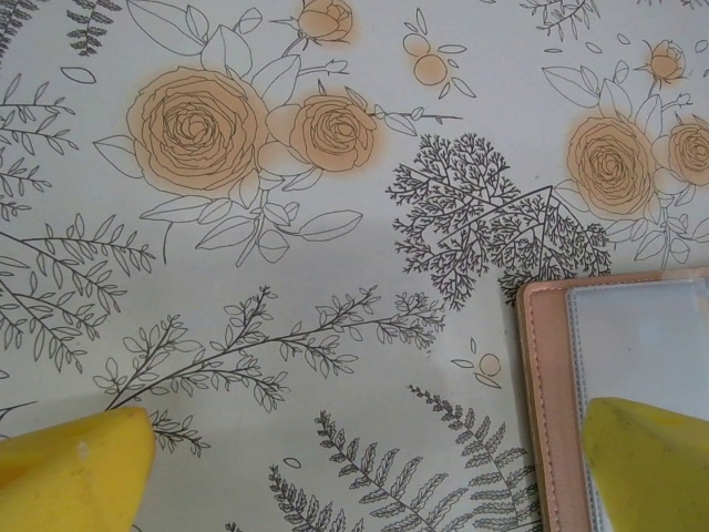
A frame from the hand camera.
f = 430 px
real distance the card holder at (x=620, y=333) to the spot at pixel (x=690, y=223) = 6.0 cm
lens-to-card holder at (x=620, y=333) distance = 14.7 cm
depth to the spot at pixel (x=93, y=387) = 11.4 cm
